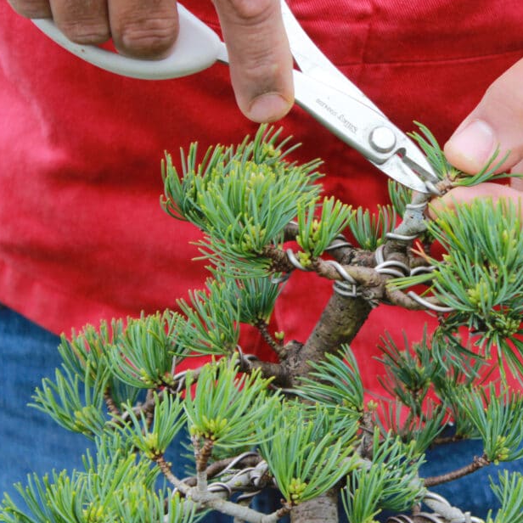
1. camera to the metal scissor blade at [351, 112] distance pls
Somewhere near 56.3 cm.
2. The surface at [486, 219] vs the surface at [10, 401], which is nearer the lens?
It's the surface at [486, 219].
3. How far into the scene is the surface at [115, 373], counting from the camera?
54.1 cm or so.
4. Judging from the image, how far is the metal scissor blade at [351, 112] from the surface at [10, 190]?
Just about 19.1 cm.
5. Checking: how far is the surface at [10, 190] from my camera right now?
68.0 cm from the camera.
